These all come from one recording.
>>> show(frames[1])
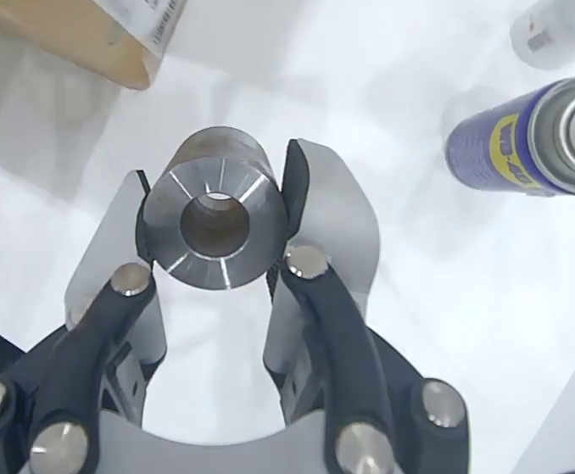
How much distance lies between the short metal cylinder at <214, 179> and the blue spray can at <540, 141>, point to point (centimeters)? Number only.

12.3

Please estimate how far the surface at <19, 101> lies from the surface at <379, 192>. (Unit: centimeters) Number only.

25.4

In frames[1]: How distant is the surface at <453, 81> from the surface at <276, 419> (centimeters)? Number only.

23.1

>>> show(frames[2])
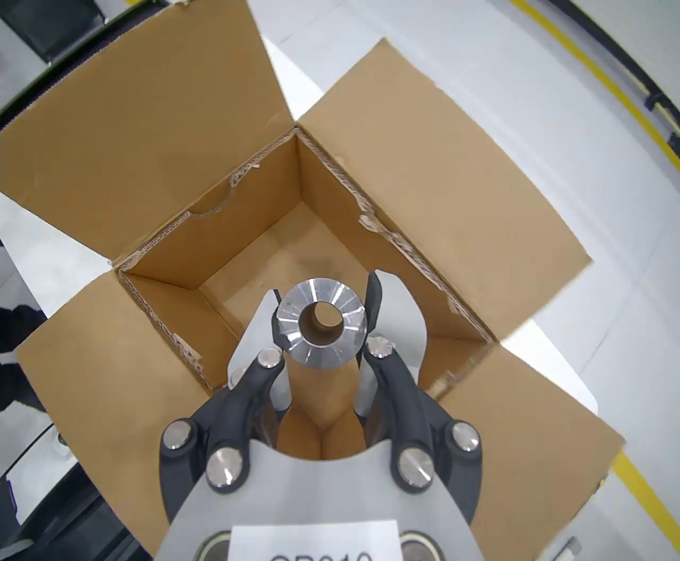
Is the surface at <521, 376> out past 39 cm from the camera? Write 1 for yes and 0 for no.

0

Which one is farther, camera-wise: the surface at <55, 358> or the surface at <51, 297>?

surface at <51, 297>

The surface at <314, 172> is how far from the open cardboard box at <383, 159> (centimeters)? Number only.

8.8

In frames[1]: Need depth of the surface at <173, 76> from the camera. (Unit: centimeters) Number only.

24.8

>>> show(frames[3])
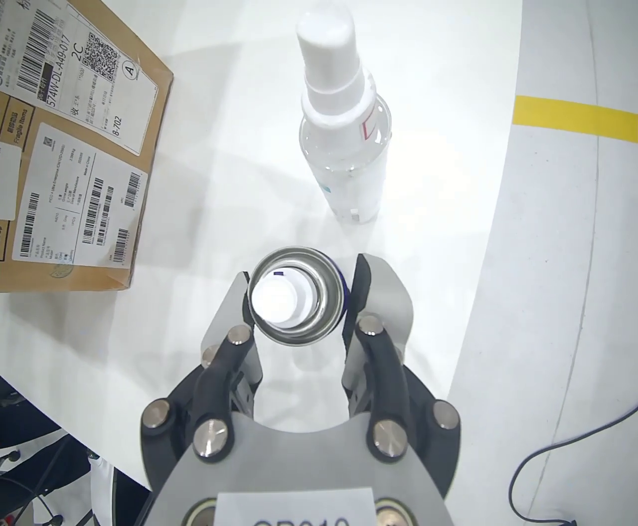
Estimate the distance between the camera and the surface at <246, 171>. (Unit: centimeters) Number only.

21.2

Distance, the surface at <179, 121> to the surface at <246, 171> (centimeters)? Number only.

9.9

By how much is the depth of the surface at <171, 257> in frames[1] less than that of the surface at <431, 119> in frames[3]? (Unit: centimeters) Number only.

6.4

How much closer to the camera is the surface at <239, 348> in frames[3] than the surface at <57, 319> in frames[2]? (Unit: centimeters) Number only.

14.5

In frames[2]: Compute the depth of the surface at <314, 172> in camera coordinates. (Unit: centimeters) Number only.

30.0

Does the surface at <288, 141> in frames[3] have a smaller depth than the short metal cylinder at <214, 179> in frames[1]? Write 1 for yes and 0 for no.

0

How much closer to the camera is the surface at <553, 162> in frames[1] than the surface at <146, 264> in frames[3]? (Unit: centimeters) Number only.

8.9

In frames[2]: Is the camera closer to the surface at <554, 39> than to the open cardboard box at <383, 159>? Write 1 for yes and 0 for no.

0

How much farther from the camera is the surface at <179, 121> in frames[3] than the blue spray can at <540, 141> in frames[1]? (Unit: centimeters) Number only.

8.0

